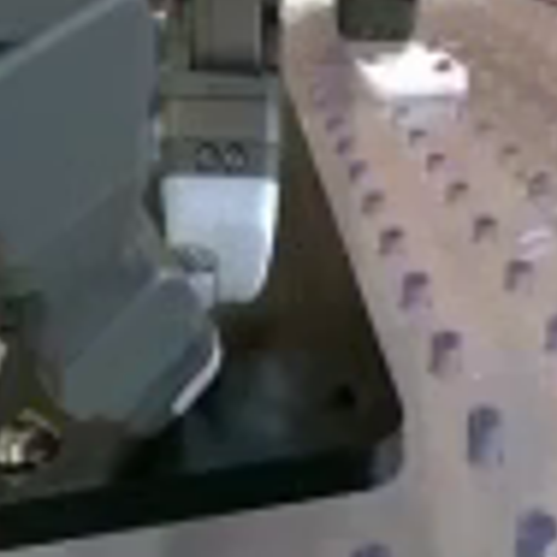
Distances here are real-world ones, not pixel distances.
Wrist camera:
* **spatial distance point 524,411 to point 56,411:** 8.1 centimeters
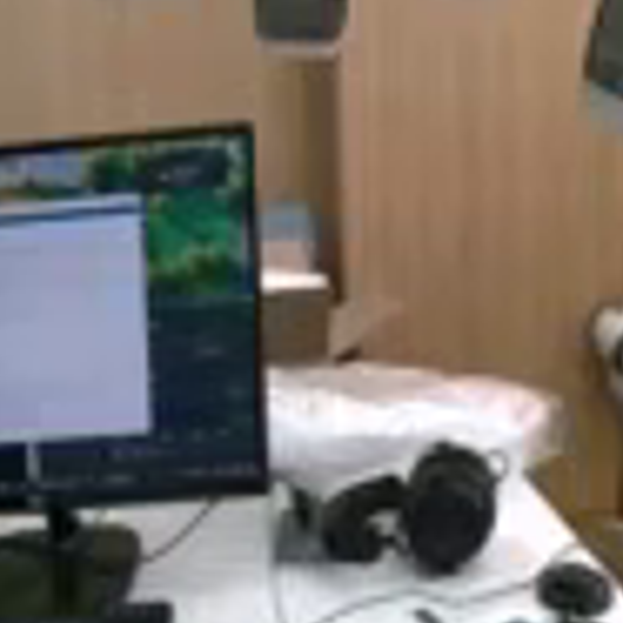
* **spatial distance point 137,77 to point 465,164:** 97.2 centimeters
